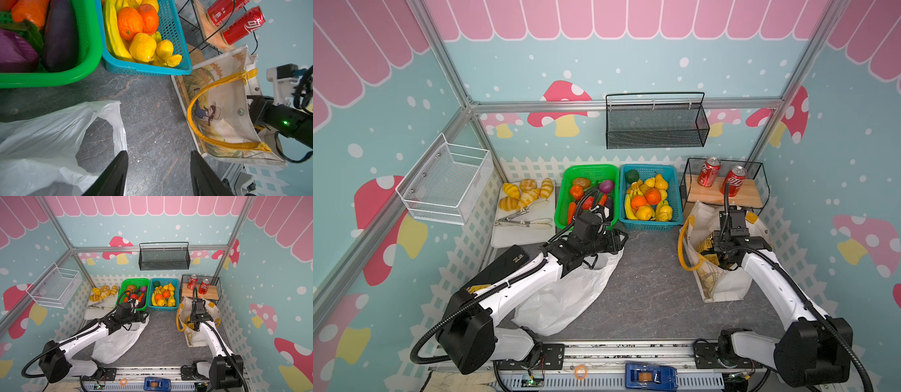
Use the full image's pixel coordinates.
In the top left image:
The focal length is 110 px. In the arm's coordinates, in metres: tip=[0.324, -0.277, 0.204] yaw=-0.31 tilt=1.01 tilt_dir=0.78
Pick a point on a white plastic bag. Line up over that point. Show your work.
White plastic bag: at (42, 132)
Where the gripper would land: (104, 149)
Error right in the image ≈ -0.101 m
Error up in the image ≈ 0.026 m
Image right, in the arm's axes = (cos(yaw), sin(yaw)) = (cos(-0.31), sin(-0.31)) = (0.952, -0.305)
Image up, in the arm's axes = (-sin(yaw), cos(yaw)) = (0.305, 0.952)
Move = error right * image right + error up * image up = -0.101 * (0.952, -0.305) + 0.026 * (0.305, 0.952) = (-0.088, 0.056) m
Target = tip + move = (0.324, -0.277) + (-0.088, 0.056) = (0.236, -0.221) m
Distance to move = sqrt((-0.088)^2 + 0.056^2) = 0.104 m
Already lined up (within 0.02 m)? 0.104 >= 0.02, so no
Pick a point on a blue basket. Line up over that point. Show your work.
Blue basket: at (144, 68)
Where the gripper would land: (104, 149)
Error right in the image ≈ 0.029 m
Error up in the image ≈ 0.146 m
Image right, in the arm's axes = (cos(yaw), sin(yaw)) = (cos(-0.31), sin(-0.31)) = (0.952, -0.305)
Image up, in the arm's axes = (-sin(yaw), cos(yaw)) = (0.305, 0.952)
Move = error right * image right + error up * image up = 0.029 * (0.952, -0.305) + 0.146 * (0.305, 0.952) = (0.072, 0.130) m
Target = tip + move = (0.324, -0.277) + (0.072, 0.130) = (0.396, -0.147) m
Distance to move = sqrt(0.072^2 + 0.130^2) = 0.149 m
Already lined up (within 0.02 m)? 0.149 >= 0.02, so no
